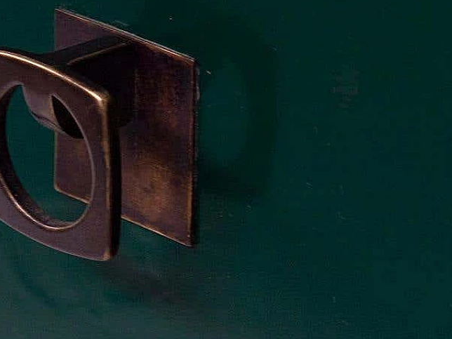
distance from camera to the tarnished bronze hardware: 54.2 centimeters
